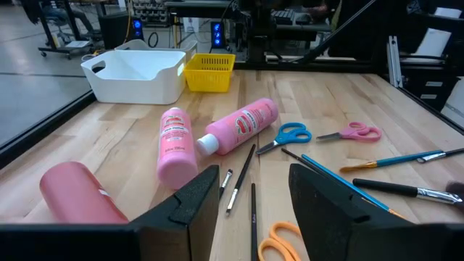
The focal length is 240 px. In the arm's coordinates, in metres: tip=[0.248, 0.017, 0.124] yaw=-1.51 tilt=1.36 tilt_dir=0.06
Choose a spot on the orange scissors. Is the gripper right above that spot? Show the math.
Orange scissors: at (274, 241)
Going straight down, the gripper lands: below the image
Offset right in the image ≈ 0.030 m
Offset up in the image ≈ 0.058 m
Image right, in the arm's axes = (cos(yaw), sin(yaw)) = (cos(-1.51), sin(-1.51)) = (0.061, -0.998)
Image up, in the arm's axes = (-sin(yaw), cos(yaw)) = (0.998, 0.061)
Move = offset right * image right + offset up * image up = 0.030 * (0.061, -0.998) + 0.058 * (0.998, 0.061) = (0.060, -0.026) m
Goal = tip + move = (0.248, 0.017) + (0.060, -0.026) = (0.308, -0.009) m
Distance to move = sqrt(0.060^2 + (-0.026)^2) = 0.065 m
Lined up (within 0.02 m)? 0.065 >= 0.02, so no
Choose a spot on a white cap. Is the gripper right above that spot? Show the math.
White cap: at (206, 142)
Going straight down, the gripper lands: below the image
Offset right in the image ≈ -0.048 m
Offset up in the image ≈ 0.187 m
Image right, in the arm's axes = (cos(yaw), sin(yaw)) = (cos(-1.51), sin(-1.51)) = (0.061, -0.998)
Image up, in the arm's axes = (-sin(yaw), cos(yaw)) = (0.998, 0.061)
Move = offset right * image right + offset up * image up = -0.048 * (0.061, -0.998) + 0.187 * (0.998, 0.061) = (0.184, 0.059) m
Goal = tip + move = (0.248, 0.017) + (0.184, 0.059) = (0.432, 0.076) m
Distance to move = sqrt(0.184^2 + 0.059^2) = 0.193 m
Lined up (within 0.02 m)? 0.193 >= 0.02, so no
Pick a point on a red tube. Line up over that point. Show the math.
Red tube: at (77, 199)
Going straight down, the gripper lands: below the image
Offset right in the image ≈ -0.155 m
Offset up in the image ≈ 0.067 m
Image right, in the arm's axes = (cos(yaw), sin(yaw)) = (cos(-1.51), sin(-1.51)) = (0.061, -0.998)
Image up, in the arm's axes = (-sin(yaw), cos(yaw)) = (0.998, 0.061)
Move = offset right * image right + offset up * image up = -0.155 * (0.061, -0.998) + 0.067 * (0.998, 0.061) = (0.057, 0.159) m
Goal = tip + move = (0.248, 0.017) + (0.057, 0.159) = (0.305, 0.176) m
Distance to move = sqrt(0.057^2 + 0.159^2) = 0.169 m
Lined up before the move (within 0.02 m)? 0.169 >= 0.02, so no
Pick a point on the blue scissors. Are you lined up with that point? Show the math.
Blue scissors: at (287, 137)
Going straight down, the gripper lands: below the image
Offset right in the image ≈ 0.078 m
Offset up in the image ≈ 0.247 m
Image right, in the arm's axes = (cos(yaw), sin(yaw)) = (cos(-1.51), sin(-1.51)) = (0.061, -0.998)
Image up, in the arm's axes = (-sin(yaw), cos(yaw)) = (0.998, 0.061)
Move = offset right * image right + offset up * image up = 0.078 * (0.061, -0.998) + 0.247 * (0.998, 0.061) = (0.251, -0.063) m
Goal = tip + move = (0.248, 0.017) + (0.251, -0.063) = (0.499, -0.046) m
Distance to move = sqrt(0.251^2 + (-0.063)^2) = 0.259 m
Lined up (within 0.02 m)? 0.259 >= 0.02, so no
